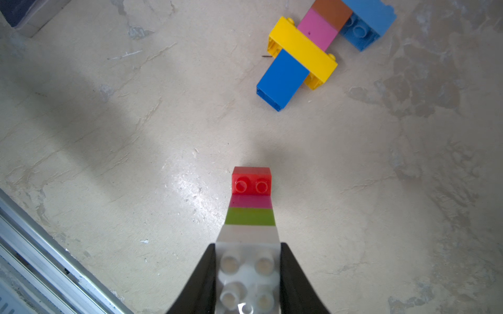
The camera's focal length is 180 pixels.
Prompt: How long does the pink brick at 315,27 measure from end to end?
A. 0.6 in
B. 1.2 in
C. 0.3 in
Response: B.

